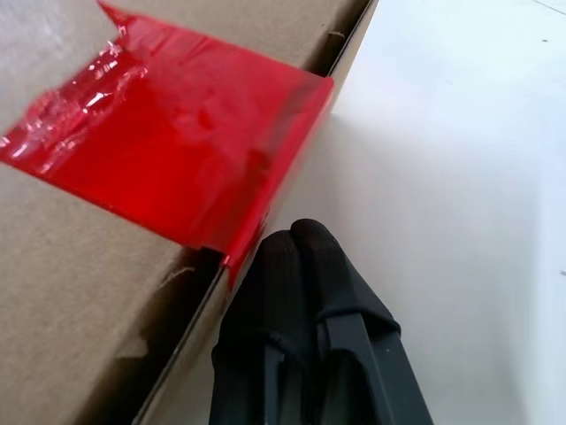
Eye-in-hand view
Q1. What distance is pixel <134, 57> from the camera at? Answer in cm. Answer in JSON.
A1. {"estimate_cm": 7.2}

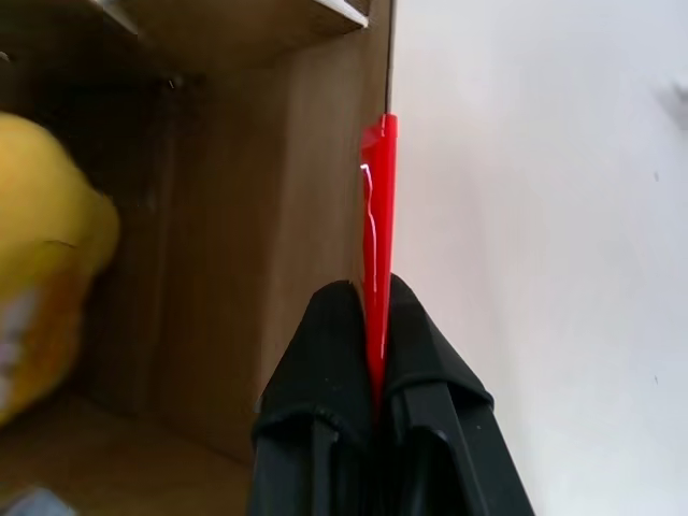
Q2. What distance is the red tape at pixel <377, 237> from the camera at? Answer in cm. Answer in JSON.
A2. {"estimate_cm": 6.8}

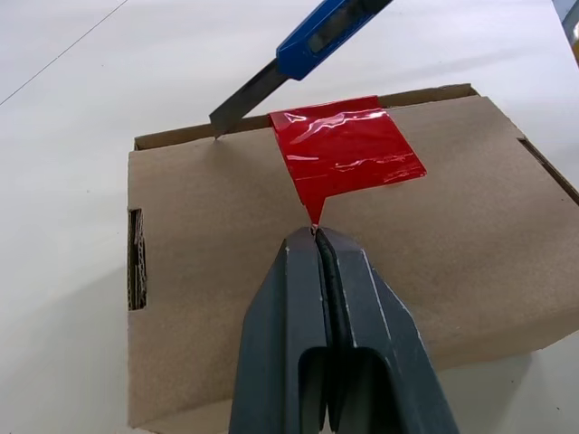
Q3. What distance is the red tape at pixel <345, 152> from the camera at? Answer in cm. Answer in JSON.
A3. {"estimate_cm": 12.8}

